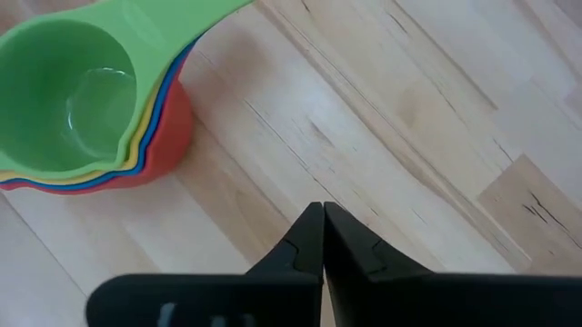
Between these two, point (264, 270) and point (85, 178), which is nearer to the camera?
point (264, 270)

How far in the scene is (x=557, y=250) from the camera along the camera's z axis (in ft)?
0.597

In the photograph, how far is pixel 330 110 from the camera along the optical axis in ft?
0.626

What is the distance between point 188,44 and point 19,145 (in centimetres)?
8.8

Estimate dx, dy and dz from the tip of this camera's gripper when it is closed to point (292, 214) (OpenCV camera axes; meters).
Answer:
(-0.012, 0.012, 0.076)

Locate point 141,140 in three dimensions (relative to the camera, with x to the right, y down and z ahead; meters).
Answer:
(-0.068, -0.011, 0.131)

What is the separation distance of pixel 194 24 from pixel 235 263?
133 millimetres

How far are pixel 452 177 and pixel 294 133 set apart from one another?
0.104 m

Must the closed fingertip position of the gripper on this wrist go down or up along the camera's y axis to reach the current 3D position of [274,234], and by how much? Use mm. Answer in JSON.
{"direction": "down", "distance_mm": 24}

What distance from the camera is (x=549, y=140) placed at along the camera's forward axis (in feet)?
0.618

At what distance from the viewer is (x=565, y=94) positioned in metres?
0.191

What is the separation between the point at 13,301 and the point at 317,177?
7.94 inches

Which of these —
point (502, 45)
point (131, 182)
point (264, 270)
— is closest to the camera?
point (264, 270)

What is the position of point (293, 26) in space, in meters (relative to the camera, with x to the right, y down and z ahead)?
(-0.001, -0.092, 0.196)

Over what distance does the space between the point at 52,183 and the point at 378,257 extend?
14.0 cm

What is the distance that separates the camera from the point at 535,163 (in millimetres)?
187

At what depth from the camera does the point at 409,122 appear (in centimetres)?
19.0

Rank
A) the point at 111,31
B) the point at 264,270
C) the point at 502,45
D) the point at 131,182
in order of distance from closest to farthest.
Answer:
the point at 264,270 → the point at 111,31 → the point at 131,182 → the point at 502,45

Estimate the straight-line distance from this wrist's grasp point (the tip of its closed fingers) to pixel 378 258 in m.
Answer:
0.044

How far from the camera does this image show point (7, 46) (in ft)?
0.416

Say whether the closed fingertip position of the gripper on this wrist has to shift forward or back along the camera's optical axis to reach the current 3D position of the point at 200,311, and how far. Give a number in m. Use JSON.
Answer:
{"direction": "back", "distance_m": 0.074}

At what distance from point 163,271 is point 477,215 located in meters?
0.198

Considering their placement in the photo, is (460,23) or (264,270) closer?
(264,270)

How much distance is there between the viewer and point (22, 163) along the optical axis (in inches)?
4.90

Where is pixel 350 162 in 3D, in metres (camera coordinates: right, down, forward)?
(0.035, -0.002, 0.188)

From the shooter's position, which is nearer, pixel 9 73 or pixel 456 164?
pixel 9 73

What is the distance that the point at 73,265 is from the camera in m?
0.182
